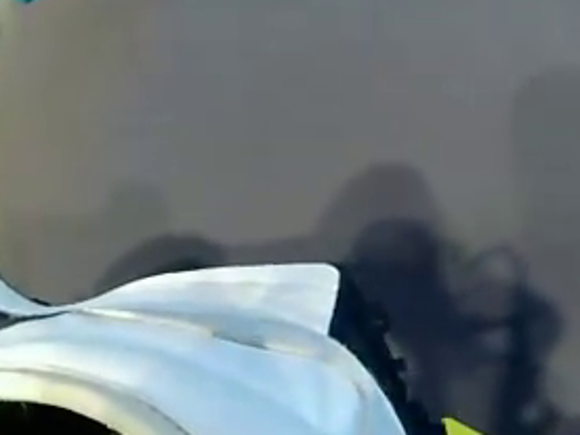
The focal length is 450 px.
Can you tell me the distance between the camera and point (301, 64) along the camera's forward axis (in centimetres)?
38.2

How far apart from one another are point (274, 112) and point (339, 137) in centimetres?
6.3

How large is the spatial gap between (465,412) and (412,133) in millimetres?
242

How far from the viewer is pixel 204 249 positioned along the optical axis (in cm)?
39.0

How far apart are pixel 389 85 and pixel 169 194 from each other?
0.716 ft

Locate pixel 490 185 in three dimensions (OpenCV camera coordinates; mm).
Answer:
(162, -28, 336)

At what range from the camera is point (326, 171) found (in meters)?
0.369

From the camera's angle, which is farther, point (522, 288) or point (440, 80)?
point (440, 80)

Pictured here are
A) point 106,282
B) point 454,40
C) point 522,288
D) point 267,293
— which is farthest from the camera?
point 106,282

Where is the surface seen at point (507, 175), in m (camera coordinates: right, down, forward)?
(0.176, -0.037, 0.333)

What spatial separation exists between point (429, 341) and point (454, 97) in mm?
207

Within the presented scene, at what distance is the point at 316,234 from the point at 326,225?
11mm

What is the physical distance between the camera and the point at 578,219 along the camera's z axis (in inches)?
12.40

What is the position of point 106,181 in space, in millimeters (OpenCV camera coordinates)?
(-187, -37, 421)

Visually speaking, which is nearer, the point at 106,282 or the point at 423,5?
the point at 423,5

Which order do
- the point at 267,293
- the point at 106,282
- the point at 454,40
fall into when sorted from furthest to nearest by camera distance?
the point at 106,282 > the point at 454,40 > the point at 267,293

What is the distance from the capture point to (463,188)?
13.42 inches

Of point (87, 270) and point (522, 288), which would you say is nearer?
point (522, 288)

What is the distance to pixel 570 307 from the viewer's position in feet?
1.022

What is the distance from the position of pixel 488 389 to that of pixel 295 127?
27.8 cm

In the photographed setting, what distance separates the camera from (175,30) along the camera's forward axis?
1.368ft

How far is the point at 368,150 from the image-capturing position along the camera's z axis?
14.23 inches

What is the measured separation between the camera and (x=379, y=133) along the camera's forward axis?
36.1cm
